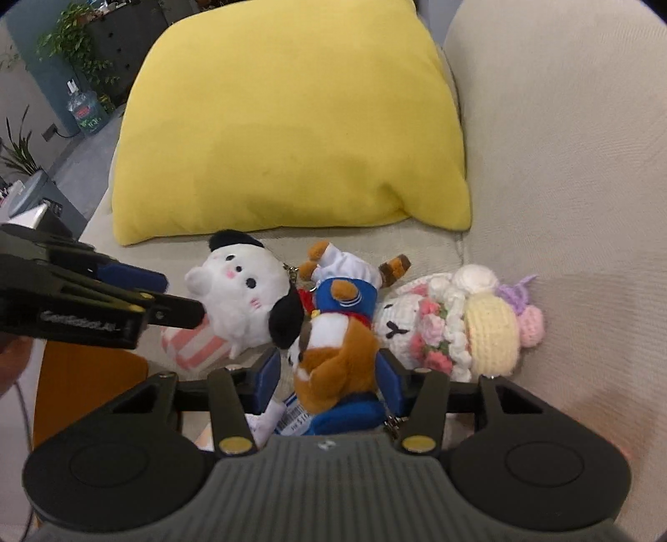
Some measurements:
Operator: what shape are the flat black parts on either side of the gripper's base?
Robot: they're round, like flat discs.
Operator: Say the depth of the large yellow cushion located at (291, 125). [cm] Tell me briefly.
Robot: The large yellow cushion located at (291, 125) sits 22.1cm from the camera.
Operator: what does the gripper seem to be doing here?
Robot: it seems to be reaching for the small plush toys lying on the seat.
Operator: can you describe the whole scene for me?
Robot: a black gripper with blue tips is held over a beige sofa where a few small plush and knitted toys lie in a row, with a yellow cushion behind them. another dark gripper-like device pokes in from the left. in the background there's a leafy plant, a large water bottle on the floor and a grey pot with a spiky plant.
